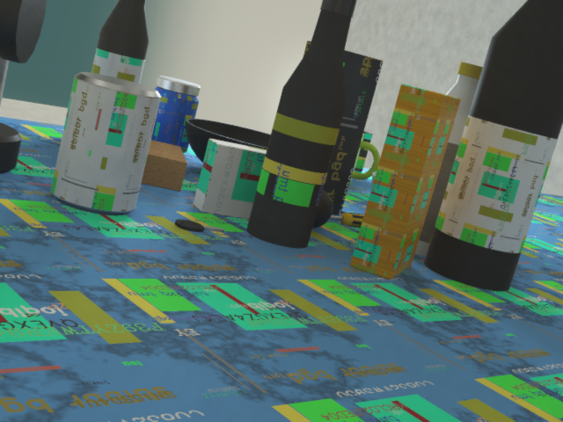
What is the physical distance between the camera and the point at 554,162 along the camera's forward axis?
3948 millimetres

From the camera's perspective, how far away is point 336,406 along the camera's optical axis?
44.3cm

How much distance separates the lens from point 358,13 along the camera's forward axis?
5610 millimetres

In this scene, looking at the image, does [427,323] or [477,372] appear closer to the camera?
[477,372]

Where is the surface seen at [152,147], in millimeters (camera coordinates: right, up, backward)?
(-142, 70, -928)

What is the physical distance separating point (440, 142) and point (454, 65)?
13.341 feet

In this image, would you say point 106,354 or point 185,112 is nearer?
point 106,354

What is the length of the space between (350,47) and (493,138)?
195.65 inches

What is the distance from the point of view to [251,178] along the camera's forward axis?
2.725 feet

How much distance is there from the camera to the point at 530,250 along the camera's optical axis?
1108 mm

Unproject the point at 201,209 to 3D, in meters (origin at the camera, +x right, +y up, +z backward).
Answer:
(-0.079, 0.001, -0.822)

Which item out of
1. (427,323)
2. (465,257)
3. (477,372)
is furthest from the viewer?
(465,257)

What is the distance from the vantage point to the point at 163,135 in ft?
3.620

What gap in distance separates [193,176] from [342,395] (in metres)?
0.577

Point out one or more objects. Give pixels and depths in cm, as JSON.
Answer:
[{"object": "box", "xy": [229, 178], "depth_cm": 82.2}, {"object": "key", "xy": [195, 226], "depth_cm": 74.3}]

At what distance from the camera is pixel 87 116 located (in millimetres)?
690

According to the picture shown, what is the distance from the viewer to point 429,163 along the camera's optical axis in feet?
2.453

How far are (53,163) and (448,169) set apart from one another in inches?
16.05
